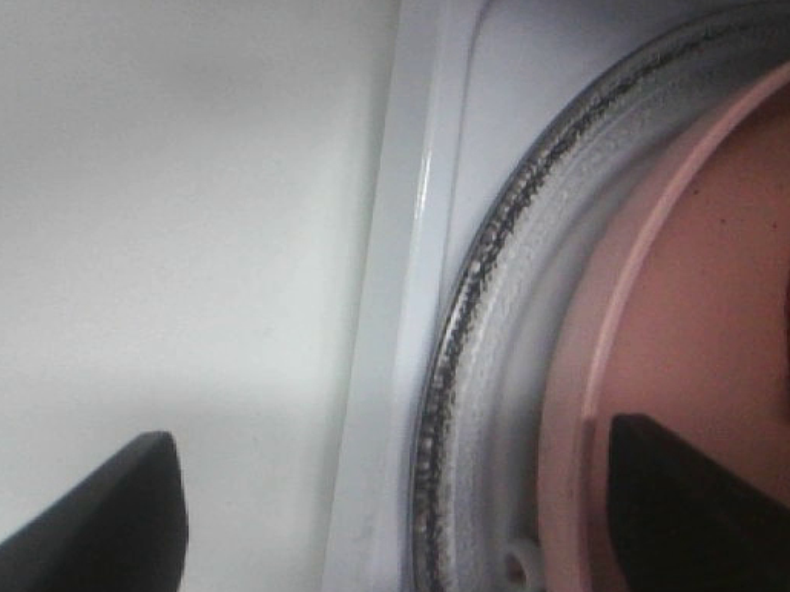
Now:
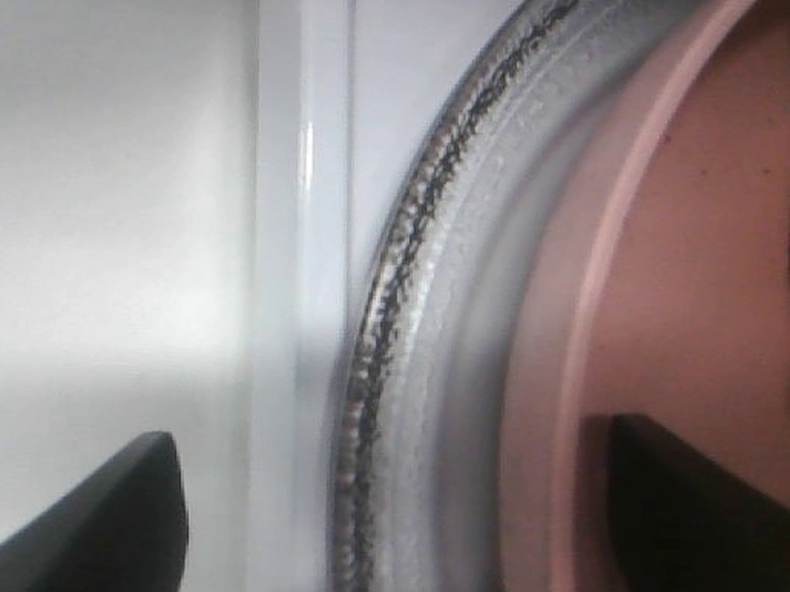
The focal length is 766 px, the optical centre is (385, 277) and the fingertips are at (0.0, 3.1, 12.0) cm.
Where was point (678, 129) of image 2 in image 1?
[705, 185]
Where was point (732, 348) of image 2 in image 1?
[731, 362]
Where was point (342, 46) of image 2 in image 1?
[459, 92]
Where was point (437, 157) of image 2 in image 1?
[520, 187]
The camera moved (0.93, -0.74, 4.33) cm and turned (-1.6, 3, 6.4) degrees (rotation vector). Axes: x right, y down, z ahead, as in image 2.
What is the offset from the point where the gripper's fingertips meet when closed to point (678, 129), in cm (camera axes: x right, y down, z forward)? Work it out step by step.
Same point in image 1: (705, 185)
Lens distortion: small
With the camera's turn undone = (705, 185) rotated by (1.6, -3, -6.4) degrees = (647, 133)
Disparity in x = 647 − 678 = -31 px
Pixels from centre = 647 − 385 = 262 px
Depth = (focal length × move right − pixels from centre × move ahead) ÷ disparity = (766 × 0.93 − 262 × 4.33) ÷ (-31) = (712.38 − 1134.46) ÷ (-31) = -422.08 ÷ (-31) = 13.6 cm
Right of the camera = (x − centre x) × depth ÷ focal length = (678 − 385) × 13.6 ÷ 766 = 5.2 cm
Down from the camera = (y − centre y) × depth ÷ focal length = (129 − 277) × 13.6 ÷ 766 = -2.6 cm
Offset = (right, down, depth) − fingertips = (5.2, -2.6, 13.6) − (0.0, 3.1, 12.0) = (5.2, -5.7, 1.6) cm
Between the fingers? no
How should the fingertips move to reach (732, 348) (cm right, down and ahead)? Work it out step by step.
Same point in image 1: (731, 362)
Lens distortion: small
With the camera's turn undone = (731, 362) rotated by (1.6, -3, -6.4) degrees = (689, 303)
Disparity in y = 303 − 348 = -45 px
Pixels from centre = 303 − 277 = 26 px
Depth = (focal length × move down − pixels from centre × move ahead) ÷ disparity = (766 × (-0.74) − 26 × 4.33) ÷ (-45) = (-566.84 − 112.58) ÷ (-45) = -679.42 ÷ (-45) = 15.1 cm
Right of the camera = (x − centre x) × depth ÷ focal length = (732 − 385) × 15.1 ÷ 766 = 6.8 cm
Down from the camera = (y − centre y) × depth ÷ focal length = (348 − 277) × 15.1 ÷ 766 = 1.4 cm
Offset = (right, down, depth) − fingertips = (6.8, 1.4, 15.1) − (0.0, 3.1, 12.0) = (6.8, -1.7, 3.1) cm
Between the fingers? no
